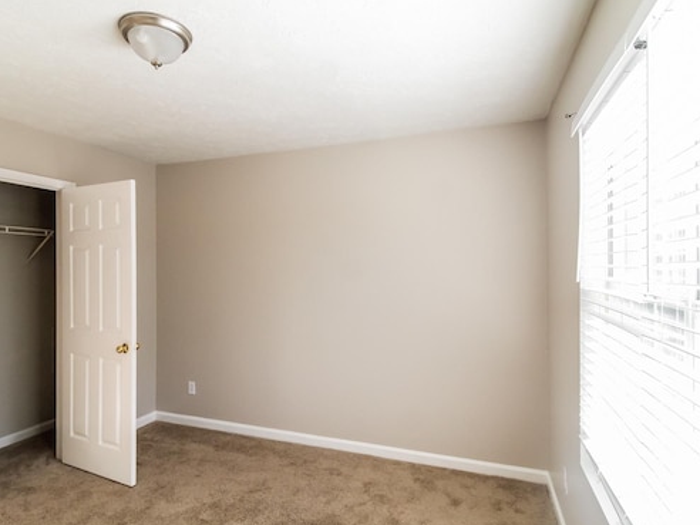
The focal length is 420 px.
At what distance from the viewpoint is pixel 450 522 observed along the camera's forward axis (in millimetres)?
2367

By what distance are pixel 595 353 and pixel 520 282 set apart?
3.98 ft

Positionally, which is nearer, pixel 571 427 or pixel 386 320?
pixel 571 427

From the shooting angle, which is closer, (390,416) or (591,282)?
(591,282)

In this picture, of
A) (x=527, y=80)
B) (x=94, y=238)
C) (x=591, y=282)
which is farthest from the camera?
(x=94, y=238)

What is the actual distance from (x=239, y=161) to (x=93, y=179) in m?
1.17

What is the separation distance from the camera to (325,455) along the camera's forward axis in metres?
3.19

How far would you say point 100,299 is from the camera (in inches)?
110

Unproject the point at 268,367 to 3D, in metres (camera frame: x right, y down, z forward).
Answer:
(-0.70, 0.90, 3.51)

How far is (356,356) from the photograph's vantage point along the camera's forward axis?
129 inches

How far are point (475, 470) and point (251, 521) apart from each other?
1591 millimetres

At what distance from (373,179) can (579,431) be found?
81.8 inches

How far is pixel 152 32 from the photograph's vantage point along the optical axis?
64.7 inches

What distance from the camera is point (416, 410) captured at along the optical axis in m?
3.13

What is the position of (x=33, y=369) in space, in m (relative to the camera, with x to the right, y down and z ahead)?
(-2.74, 0.92, 3.41)

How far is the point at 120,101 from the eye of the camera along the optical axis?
2.41m

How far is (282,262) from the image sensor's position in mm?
3476

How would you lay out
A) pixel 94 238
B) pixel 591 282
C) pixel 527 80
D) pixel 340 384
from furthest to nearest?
1. pixel 340 384
2. pixel 94 238
3. pixel 527 80
4. pixel 591 282

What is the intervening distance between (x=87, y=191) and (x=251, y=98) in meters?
1.41

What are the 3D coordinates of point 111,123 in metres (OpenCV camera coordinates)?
(-1.60, -0.93, 2.75)

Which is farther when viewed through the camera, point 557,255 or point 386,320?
point 386,320

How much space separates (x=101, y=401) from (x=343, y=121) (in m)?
2.52

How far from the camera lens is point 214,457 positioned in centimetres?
309
